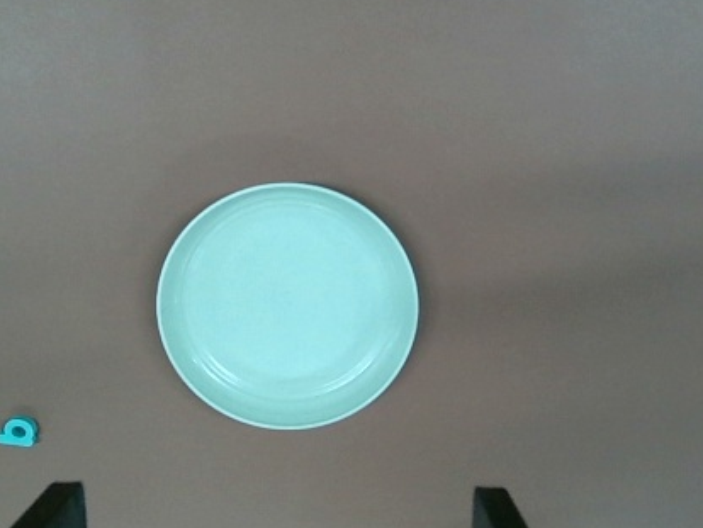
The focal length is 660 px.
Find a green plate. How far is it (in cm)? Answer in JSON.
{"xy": [287, 306], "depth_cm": 52.2}
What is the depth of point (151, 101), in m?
0.481
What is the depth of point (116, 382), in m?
0.540
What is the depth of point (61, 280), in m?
0.516
